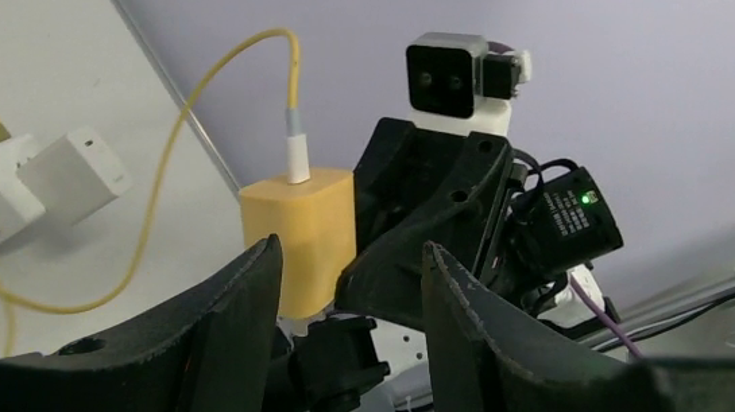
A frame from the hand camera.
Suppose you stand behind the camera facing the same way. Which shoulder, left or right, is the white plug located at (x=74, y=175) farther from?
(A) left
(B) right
B
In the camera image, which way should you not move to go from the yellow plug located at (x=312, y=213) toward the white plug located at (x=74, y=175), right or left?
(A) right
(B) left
A
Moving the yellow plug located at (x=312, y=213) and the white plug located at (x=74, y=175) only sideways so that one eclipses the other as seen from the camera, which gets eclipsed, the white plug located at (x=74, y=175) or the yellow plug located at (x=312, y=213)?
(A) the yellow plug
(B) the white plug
B
